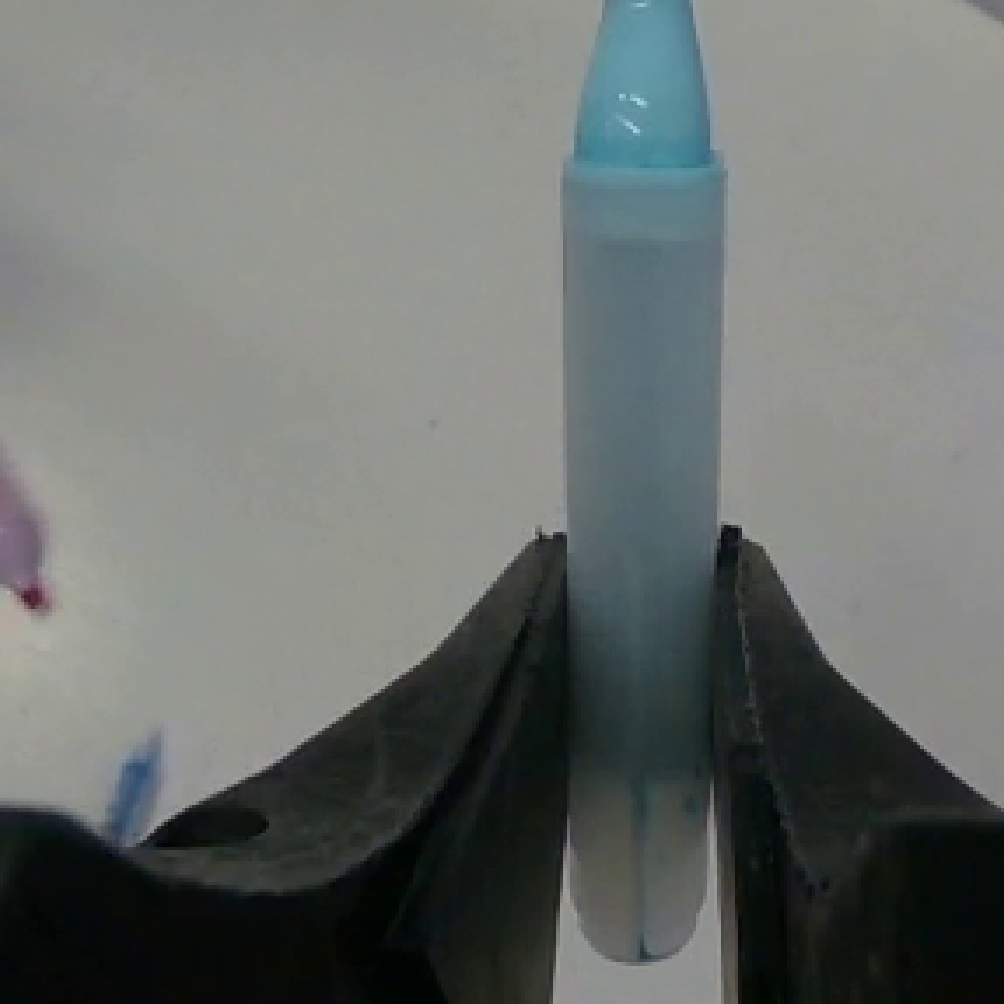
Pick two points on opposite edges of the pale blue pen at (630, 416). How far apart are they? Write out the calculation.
Actual span ≈ 1.4 cm
Edge pixels: (564, 416), (718, 416)
Span in the image = 718 - 564 = 154 px
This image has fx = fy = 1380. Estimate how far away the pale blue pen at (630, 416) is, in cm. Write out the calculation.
Distance = focal length × actual span / span in the image = 1380 × 1.4 / 154 = 12.5 cm
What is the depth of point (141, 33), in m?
0.479
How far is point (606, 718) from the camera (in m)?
0.132
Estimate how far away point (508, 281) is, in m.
0.492
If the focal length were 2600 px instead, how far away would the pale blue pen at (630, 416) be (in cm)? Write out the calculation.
Distance = focal length × actual span / span in the image = 2600 × 1.4 / 154 = 23.6 cm
